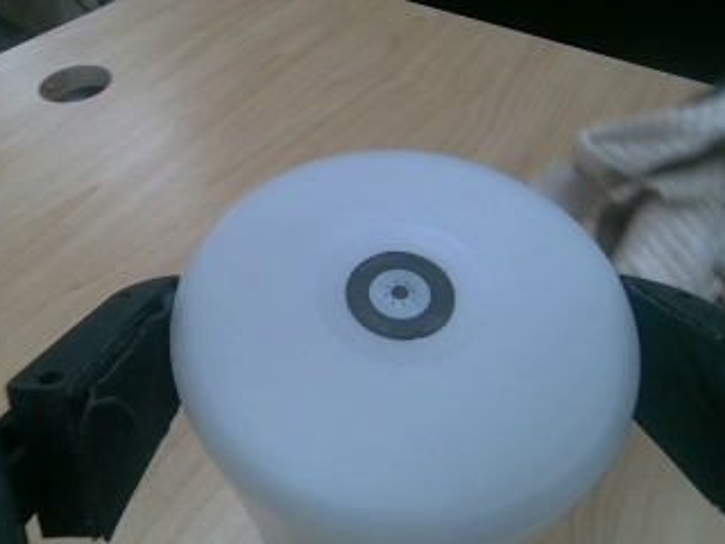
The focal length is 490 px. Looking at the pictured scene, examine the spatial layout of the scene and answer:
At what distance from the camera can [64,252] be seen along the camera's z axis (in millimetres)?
242

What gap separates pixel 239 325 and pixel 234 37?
0.37 m

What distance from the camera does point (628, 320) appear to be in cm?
7.8

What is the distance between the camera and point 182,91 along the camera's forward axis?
0.33 meters

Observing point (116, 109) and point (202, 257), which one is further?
point (116, 109)

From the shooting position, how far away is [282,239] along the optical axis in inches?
3.34

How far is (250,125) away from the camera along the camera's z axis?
311mm

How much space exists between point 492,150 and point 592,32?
24.9 centimetres

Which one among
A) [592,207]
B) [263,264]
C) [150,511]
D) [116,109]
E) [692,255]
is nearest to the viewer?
[263,264]

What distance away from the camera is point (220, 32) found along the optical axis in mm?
387

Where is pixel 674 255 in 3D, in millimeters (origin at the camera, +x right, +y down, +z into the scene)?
(70, -4, 113)

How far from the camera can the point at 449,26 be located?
0.40 metres

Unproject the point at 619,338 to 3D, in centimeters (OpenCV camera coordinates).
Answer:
(3.9, 1.0, 7.6)

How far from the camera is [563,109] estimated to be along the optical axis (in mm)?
333

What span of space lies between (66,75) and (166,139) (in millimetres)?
117

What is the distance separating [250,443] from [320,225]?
3.9 centimetres

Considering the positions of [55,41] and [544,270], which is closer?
[544,270]
